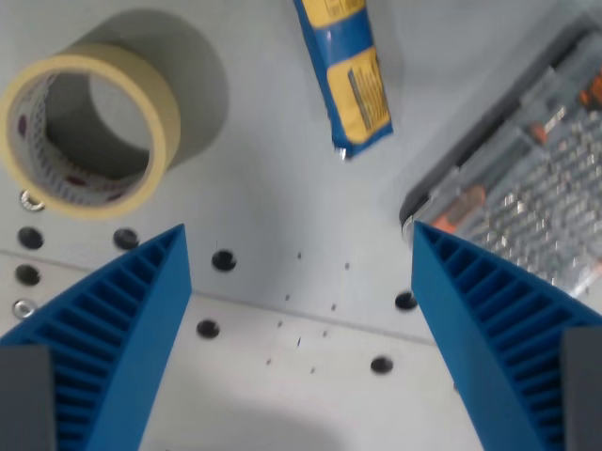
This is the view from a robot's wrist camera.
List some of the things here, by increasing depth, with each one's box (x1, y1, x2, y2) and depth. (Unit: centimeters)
blue yellow snack bar: [293, 0, 392, 159]; 32.1 cm
masking tape roll: [0, 44, 181, 219]; 34.7 cm

